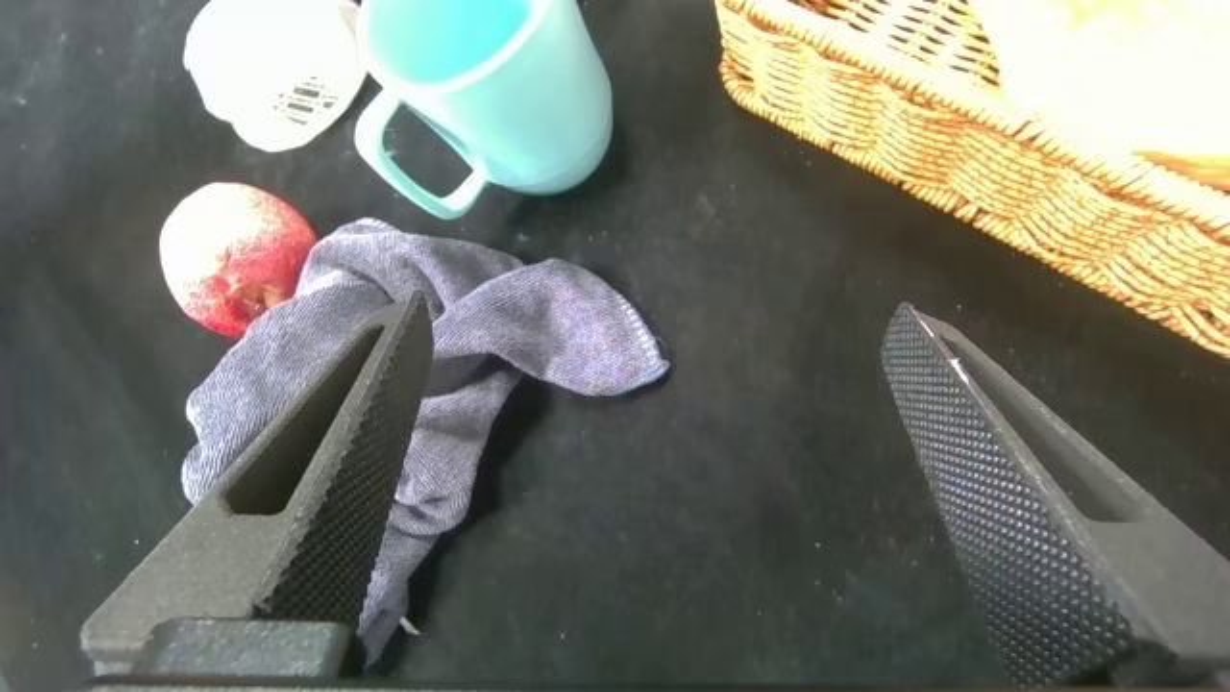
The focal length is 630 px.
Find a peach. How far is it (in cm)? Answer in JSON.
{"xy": [237, 258], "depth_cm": 27.9}
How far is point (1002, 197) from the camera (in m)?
0.215
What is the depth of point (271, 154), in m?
0.362
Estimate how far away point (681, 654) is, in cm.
23.5
